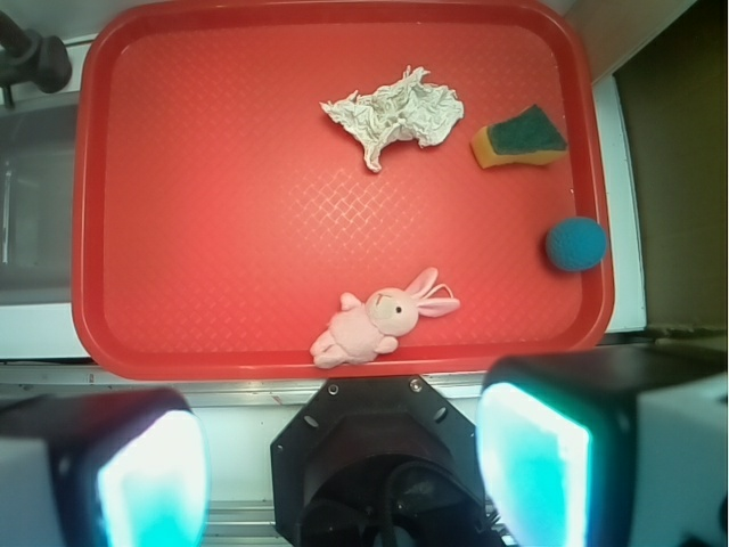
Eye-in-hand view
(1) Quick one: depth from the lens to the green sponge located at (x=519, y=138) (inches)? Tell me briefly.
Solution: 10.6 in.
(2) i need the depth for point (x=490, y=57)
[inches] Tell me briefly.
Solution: Estimated at 11.8 in.
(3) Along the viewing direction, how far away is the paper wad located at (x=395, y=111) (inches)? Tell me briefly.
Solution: It's 10.6 in away.
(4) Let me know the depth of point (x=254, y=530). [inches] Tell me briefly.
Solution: About 10.8 in.
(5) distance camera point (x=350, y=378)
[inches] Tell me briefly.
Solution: It's about 10.4 in away.
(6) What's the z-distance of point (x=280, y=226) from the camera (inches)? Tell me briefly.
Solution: Approximately 11.2 in.
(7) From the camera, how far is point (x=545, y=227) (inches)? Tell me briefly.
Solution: 11.5 in or so.
